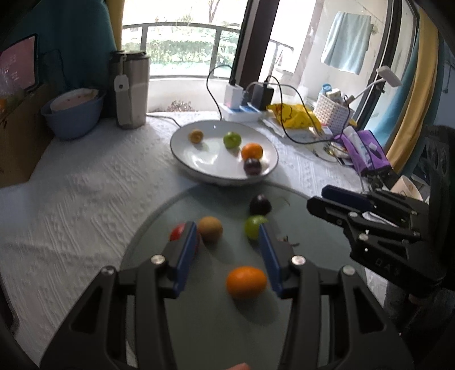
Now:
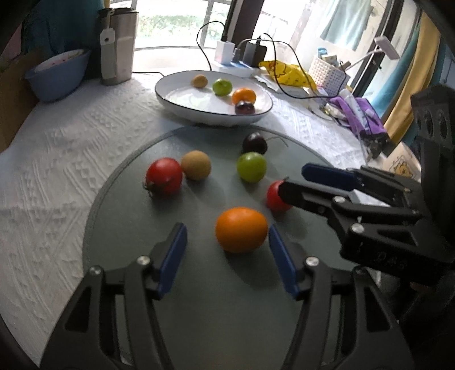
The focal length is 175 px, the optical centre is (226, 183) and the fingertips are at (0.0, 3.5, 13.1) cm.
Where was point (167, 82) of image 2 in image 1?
[181, 136]
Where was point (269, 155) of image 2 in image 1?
[273, 214]
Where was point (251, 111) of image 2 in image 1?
[258, 171]
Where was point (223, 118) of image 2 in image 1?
[233, 181]
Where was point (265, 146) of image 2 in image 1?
[269, 207]
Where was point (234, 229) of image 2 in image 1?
[241, 281]
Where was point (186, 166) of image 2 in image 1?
[202, 231]
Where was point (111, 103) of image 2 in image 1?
[129, 153]
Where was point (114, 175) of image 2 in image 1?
[140, 232]
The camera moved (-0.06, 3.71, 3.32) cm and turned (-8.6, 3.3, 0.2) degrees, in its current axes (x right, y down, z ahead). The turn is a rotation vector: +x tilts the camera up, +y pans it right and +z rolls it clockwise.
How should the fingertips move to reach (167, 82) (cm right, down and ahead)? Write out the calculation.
Same point in image 1: (181, 136)
Lens distortion: too large to triangulate
Estimated depth ≈ 23.3 cm
Right of the camera ≈ -9.4 cm
Down from the camera ≈ -16.2 cm
Offset = (right, down, depth) - fingertips = (-9.4, -16.2, 23.3) - (0.0, 3.5, 13.1) = (-9.4, -19.7, 10.2) cm
Is that point where the fingertips would close? no
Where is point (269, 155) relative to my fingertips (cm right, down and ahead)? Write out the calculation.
Same point in image 1: (273, 214)
Lens distortion: small
With the camera's turn undone = (273, 214) rotated by (8.6, -3.3, -0.2) degrees = (262, 187)
Shift in y = 187 - 155 = 32 px
Pixels from centre = 187 - 183 = 4 px
Depth = (focal length · move down - pixels from centre · move ahead) / shift = (175 · 3.71 - 4 · 3.32) / 32 = (649.25 - 13.28) / 32 = 635.97 / 32 = 19.9 cm
Right of the camera ≈ 5.1 cm
Down from the camera ≈ -3.3 cm
Offset = (right, down, depth) - fingertips = (5.1, -3.3, 19.9) - (0.0, 3.5, 13.1) = (5.1, -6.8, 6.8) cm
Is that point where the fingertips would close? no
